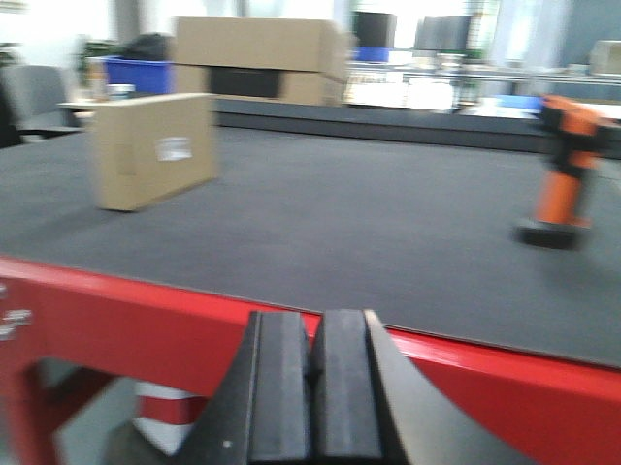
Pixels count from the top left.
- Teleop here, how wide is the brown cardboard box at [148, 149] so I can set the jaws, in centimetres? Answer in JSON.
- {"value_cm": 14.3}
